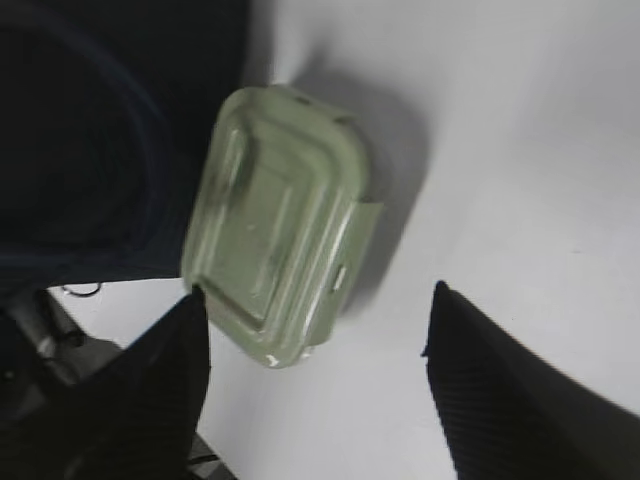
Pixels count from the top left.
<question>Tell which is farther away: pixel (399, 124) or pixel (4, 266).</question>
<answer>pixel (399, 124)</answer>
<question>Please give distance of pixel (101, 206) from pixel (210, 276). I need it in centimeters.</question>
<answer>7.0</answer>
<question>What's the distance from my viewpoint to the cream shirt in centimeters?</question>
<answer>Cream shirt not found</answer>
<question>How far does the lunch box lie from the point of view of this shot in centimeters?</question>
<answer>25.5</answer>
